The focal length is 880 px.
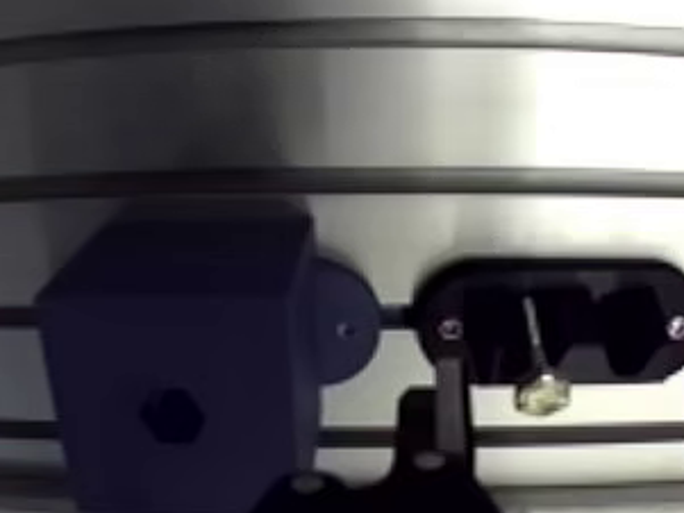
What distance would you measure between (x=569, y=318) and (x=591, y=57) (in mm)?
87

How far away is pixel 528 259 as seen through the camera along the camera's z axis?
0.297 m

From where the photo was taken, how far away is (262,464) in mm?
251

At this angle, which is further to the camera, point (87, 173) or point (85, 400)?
point (87, 173)

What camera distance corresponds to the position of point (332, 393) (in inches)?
12.58

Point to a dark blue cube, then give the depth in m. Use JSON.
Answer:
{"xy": [178, 391], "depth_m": 0.248}

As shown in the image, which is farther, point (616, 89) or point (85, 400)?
point (616, 89)

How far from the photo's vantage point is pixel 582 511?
0.322m

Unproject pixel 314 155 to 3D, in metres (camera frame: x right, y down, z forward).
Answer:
(-0.009, -0.034, 0.290)

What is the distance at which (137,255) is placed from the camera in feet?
0.876

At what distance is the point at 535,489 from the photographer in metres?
0.330

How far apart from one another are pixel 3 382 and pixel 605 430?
240 millimetres

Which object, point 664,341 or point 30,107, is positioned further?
point 30,107

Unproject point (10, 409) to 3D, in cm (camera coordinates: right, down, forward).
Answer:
(-13.5, 6.0, 33.2)

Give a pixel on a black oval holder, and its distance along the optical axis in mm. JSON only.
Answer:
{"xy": [560, 323], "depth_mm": 287}

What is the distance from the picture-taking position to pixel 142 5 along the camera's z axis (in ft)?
0.907

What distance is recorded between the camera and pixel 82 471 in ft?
0.839

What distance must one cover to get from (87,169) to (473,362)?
0.491 ft
